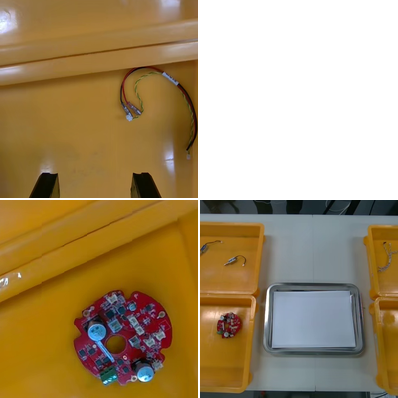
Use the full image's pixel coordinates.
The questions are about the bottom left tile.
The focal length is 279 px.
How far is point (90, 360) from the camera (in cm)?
26.7
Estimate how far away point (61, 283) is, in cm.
24.5
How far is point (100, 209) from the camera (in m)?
0.17
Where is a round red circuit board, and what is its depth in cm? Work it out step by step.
Location: (131, 327)
Edge pixels: (75, 337), (172, 337)
Size in the image = 172 - 75 = 97 px
True size: about 9.0 cm
Distance = focal length * true size / size in the image = 279 * 9.0 / 97 = 25.9 cm
